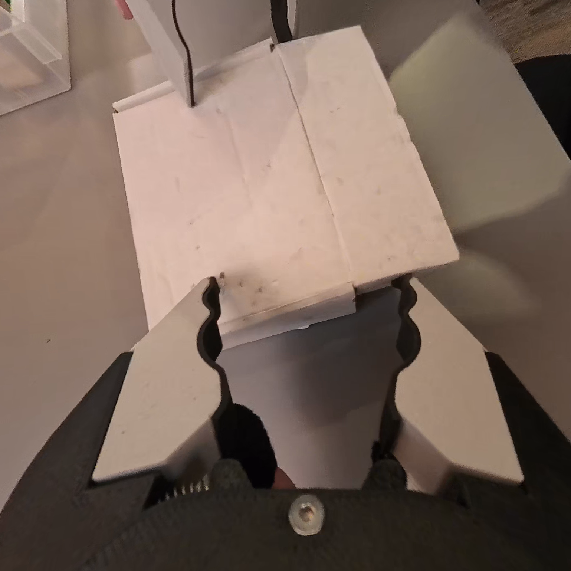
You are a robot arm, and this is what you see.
Prompt: Of the two, pixel (570, 154) and pixel (416, 343), which one is farther back?
Response: pixel (570, 154)

Prompt: Of the two, pixel (309, 29) and pixel (513, 55), which one is farther back?
Response: pixel (513, 55)

Prompt: Of the two, pixel (111, 86) and pixel (543, 236), which one is farther back?
Response: pixel (111, 86)

Prompt: is pixel (171, 423) further away than 3 cm from cam
Response: yep

Prompt: Estimate the real-world distance between pixel (171, 423) and pixel (309, 29).
Response: 29.2 cm

